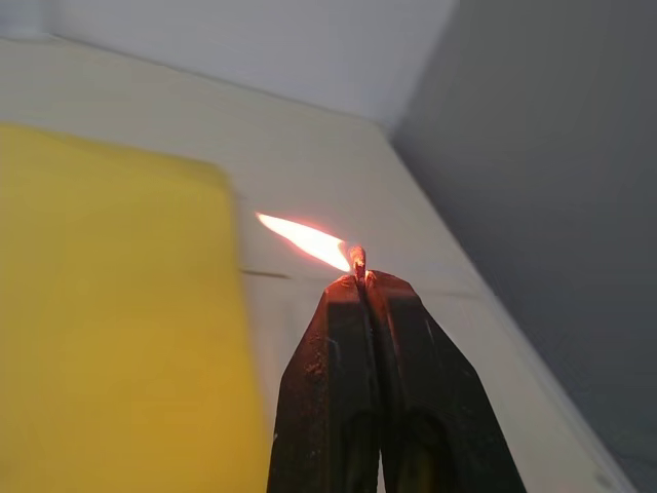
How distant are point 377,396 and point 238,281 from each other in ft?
0.71

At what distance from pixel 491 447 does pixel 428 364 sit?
15 mm

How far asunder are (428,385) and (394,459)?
0.044 feet

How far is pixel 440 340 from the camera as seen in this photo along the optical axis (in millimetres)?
71

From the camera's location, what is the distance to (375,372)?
66 millimetres

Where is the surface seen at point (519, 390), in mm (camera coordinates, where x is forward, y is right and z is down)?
(290, 140, 106)

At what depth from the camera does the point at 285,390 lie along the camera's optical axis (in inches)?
2.54

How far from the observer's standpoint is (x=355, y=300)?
7.8cm

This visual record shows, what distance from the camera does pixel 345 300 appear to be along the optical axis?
0.256ft

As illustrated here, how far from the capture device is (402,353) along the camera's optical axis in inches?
2.63

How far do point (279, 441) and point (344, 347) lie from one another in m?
0.02

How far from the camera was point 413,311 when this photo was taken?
76mm

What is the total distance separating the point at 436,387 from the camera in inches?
2.47

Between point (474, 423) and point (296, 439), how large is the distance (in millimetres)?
27

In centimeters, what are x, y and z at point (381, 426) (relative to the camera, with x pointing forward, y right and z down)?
(6.3, 0.8, 2.9)

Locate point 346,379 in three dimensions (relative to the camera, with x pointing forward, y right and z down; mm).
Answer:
(62, 3, 21)

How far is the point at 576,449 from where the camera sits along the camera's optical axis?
0.866 feet
